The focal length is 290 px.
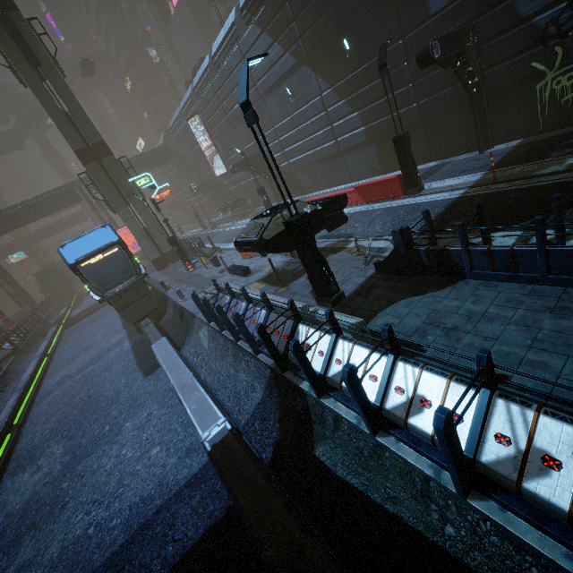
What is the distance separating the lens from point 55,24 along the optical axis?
252 ft

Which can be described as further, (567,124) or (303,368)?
(567,124)

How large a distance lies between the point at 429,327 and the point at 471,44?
12.7 metres

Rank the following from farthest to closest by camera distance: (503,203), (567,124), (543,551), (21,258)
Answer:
(21,258) → (567,124) → (503,203) → (543,551)

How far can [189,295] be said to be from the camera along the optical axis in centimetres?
1426

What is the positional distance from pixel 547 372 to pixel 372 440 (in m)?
2.49

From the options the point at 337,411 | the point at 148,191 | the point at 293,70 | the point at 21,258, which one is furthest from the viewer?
the point at 148,191

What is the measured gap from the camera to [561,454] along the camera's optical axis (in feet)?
8.41

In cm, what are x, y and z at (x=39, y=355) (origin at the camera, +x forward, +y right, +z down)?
(1895, -1632, 459)

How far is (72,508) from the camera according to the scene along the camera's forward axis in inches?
274

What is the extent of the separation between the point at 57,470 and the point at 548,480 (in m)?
11.6

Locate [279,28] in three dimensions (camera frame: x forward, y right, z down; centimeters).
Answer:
(1791, -42, -1614)

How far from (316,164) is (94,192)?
33793 mm

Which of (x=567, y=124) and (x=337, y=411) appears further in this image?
(x=567, y=124)

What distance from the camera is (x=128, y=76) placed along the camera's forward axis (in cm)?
6166

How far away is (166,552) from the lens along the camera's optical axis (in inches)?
199

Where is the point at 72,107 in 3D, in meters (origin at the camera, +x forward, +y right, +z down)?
(19.80, -14.75, -12.34)

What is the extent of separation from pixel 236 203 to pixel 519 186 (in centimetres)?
2786

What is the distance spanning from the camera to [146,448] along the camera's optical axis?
7.64 meters

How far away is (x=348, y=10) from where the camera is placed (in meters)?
14.5

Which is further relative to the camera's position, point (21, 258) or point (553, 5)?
point (21, 258)

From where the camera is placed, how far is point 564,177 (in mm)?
7965

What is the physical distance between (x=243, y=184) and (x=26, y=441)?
28.2 meters
